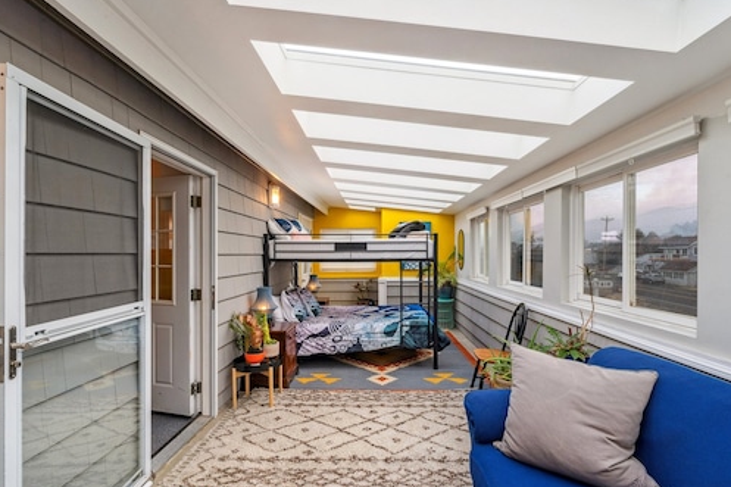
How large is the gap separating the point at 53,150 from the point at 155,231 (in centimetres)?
168

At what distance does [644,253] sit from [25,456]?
3.36 metres

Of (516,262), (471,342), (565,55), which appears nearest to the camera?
(565,55)

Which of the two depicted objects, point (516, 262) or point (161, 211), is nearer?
point (161, 211)

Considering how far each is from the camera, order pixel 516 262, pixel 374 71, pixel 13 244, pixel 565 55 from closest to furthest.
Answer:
pixel 13 244, pixel 565 55, pixel 374 71, pixel 516 262

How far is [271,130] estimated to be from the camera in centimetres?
302

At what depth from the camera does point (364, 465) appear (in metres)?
2.14

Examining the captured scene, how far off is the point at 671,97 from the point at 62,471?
341 cm

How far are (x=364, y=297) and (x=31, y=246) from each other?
244 inches

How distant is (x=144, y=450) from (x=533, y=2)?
2936 millimetres

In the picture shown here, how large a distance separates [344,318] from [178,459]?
2.79 metres

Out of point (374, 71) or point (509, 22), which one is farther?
point (374, 71)

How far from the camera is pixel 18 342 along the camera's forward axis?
126 centimetres

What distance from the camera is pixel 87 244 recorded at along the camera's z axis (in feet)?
5.45

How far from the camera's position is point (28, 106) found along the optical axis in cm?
136

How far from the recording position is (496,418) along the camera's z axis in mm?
1657

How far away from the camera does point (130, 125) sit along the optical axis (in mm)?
2077

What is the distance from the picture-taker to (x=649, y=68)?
158cm

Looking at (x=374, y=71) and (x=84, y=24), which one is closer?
(x=84, y=24)

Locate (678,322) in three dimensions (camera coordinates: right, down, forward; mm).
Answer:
(1841, 469, 1958)

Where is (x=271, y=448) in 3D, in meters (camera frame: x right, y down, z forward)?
(-0.63, 1.39, 2.36)

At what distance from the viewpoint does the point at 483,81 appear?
2283 millimetres

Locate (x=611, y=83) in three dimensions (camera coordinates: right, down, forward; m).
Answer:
(1.33, -0.86, 1.87)
